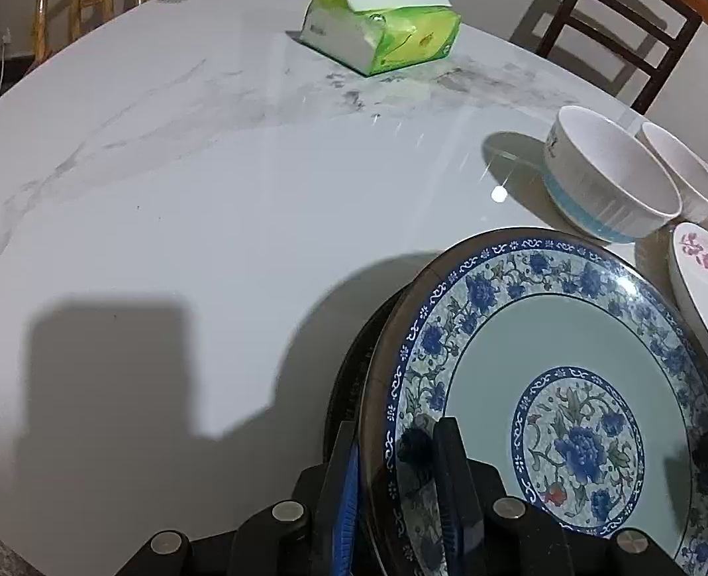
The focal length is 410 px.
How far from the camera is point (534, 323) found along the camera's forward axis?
0.525 ft

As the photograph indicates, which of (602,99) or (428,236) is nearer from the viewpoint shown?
(428,236)

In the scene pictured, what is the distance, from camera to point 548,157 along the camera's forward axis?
0.825ft

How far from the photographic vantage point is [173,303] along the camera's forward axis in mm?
182

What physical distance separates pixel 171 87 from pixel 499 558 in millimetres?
360

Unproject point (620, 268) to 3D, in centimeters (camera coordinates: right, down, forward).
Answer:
(13.6, -1.3, 17.7)

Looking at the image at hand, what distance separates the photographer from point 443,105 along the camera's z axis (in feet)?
1.080

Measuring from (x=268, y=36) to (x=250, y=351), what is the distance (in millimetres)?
346

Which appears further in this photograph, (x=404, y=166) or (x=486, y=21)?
(x=486, y=21)

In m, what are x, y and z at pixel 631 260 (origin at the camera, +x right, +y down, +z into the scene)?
(0.216, -0.027, 0.267)

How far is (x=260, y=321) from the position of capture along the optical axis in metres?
0.185

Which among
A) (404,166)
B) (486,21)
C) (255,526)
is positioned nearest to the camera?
(255,526)

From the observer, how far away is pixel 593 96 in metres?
0.463

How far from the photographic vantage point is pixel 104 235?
0.644 feet

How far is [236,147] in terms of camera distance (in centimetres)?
25.0

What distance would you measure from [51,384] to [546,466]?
217 mm

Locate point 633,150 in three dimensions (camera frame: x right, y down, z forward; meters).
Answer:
(0.226, -0.122, 0.266)

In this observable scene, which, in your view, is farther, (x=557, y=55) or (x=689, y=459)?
(x=557, y=55)

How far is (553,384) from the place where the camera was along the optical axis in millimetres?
149

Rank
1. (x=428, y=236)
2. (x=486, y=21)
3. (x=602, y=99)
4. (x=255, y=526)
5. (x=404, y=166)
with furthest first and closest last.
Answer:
1. (x=486, y=21)
2. (x=602, y=99)
3. (x=404, y=166)
4. (x=428, y=236)
5. (x=255, y=526)

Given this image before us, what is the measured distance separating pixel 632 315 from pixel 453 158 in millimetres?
169

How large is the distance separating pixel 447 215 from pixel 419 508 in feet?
0.604

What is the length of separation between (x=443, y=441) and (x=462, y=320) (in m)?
0.057
